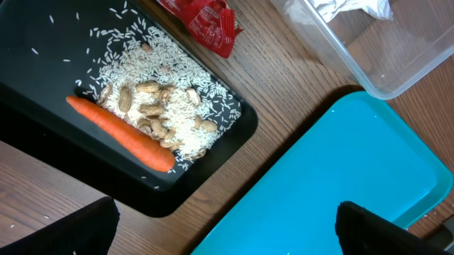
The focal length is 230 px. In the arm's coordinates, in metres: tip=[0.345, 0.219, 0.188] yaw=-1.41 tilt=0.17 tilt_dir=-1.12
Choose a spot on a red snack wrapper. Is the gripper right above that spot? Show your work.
Red snack wrapper: at (207, 17)
Going straight down, the gripper lands at: (201, 92)
Gap right in the picture ≈ 0.007 m
Gap up in the picture ≈ 0.078 m
Picture right, in the arm's axes = (cos(yaw), sin(yaw)) = (cos(-1.41), sin(-1.41)) = (0.160, -0.987)
Picture up, in the arm's axes = (-sin(yaw), cos(yaw)) = (0.987, 0.160)
Move = gap right × picture right + gap up × picture up = 0.007 × (0.160, -0.987) + 0.078 × (0.987, 0.160) = (0.078, 0.006) m
New position = tip + move = (0.345, 0.219) + (0.078, 0.006) = (0.423, 0.225) m
Distance to move = √(0.078² + 0.006²) = 0.078 m
Lined up (within 0.02 m)? 0.078 ≥ 0.02, so no
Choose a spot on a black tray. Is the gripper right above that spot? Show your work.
Black tray: at (38, 129)
Going straight down, the gripper lands at: (201, 92)
Gap right in the picture ≈ -0.181 m
Gap up in the picture ≈ -0.035 m
Picture right, in the arm's axes = (cos(yaw), sin(yaw)) = (cos(-1.41), sin(-1.41)) = (0.160, -0.987)
Picture up, in the arm's axes = (-sin(yaw), cos(yaw)) = (0.987, 0.160)
Move = gap right × picture right + gap up × picture up = -0.181 × (0.160, -0.987) + (-0.035) × (0.987, 0.160) = (-0.064, 0.173) m
New position = tip + move = (0.345, 0.219) + (-0.064, 0.173) = (0.281, 0.392) m
Distance to move = √((-0.064)² + 0.173²) = 0.184 m
Lined up (within 0.02 m)? 0.184 ≥ 0.02, so no
